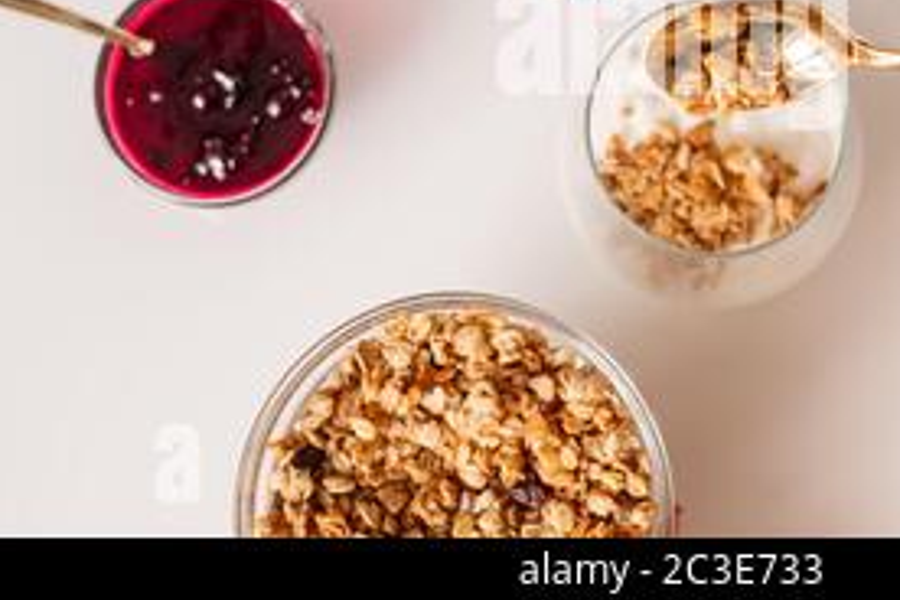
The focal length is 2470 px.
The camera's distance to the glass of berry jam at 216,89 comes out to 0.844 meters.
Along the camera's viewing axis, the glass bowl of granola at 454,432 is 0.800 meters out.
The point at 105,441 lies at roughly 0.855 meters from the camera.
From the lens, the point at 24,363 is about 0.858 meters away.
The estimated depth of the point at 872,458 from the camera is 0.858 meters.
A straight line from the point at 24,363 to the glass bowl of granola at 454,432 would be 0.166 meters long.
The point at 357,174 lies at roughly 0.862 meters from the camera.
